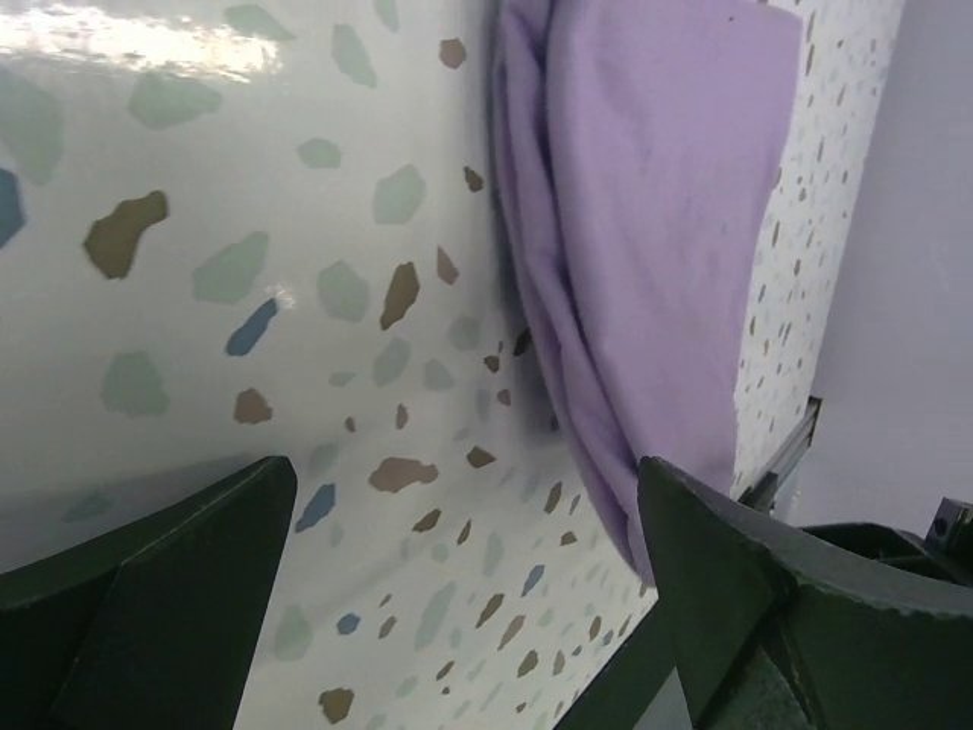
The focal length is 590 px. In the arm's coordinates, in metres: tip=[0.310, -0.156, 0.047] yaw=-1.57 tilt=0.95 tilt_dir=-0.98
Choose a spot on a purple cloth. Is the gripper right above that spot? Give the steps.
Purple cloth: at (643, 110)
Going straight down, the gripper lands at: (360, 419)
Gap right in the picture ≈ 0.107 m
Gap up in the picture ≈ 0.087 m
Picture right, in the arm's axes = (cos(yaw), sin(yaw)) = (cos(-1.57), sin(-1.57)) = (0.001, -1.000)
Picture up, in the arm's axes = (-sin(yaw), cos(yaw)) = (1.000, 0.001)
Move = gap right × picture right + gap up × picture up = 0.107 × (0.001, -1.000) + 0.087 × (1.000, 0.001) = (0.087, -0.107) m
Goal = tip + move = (0.310, -0.156) + (0.087, -0.107) = (0.397, -0.263) m
Length of the move = √(0.087² + (-0.107)²) = 0.138 m
Lined up (within 0.02 m)? 0.138 ≥ 0.02, so no
